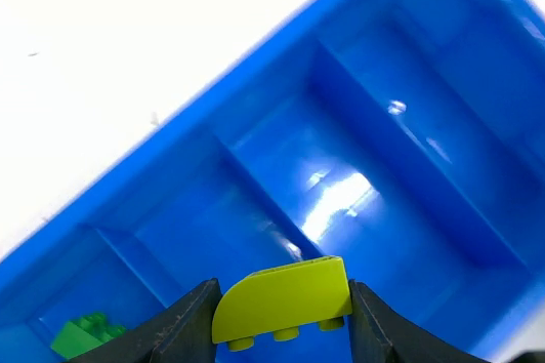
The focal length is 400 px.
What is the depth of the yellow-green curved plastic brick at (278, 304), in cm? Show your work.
Actual size ≈ 2.3 cm
Edges: (271, 269), (286, 339)
Apparent size = sqrt((286 - 271)^2 + (339 - 269)^2) = 72 px
Depth = focal length * actual size / apparent size = 400 * 2.3 / 72 = 12.8 cm
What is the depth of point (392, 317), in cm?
10.4
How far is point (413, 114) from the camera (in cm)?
29.0
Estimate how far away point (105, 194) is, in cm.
19.6
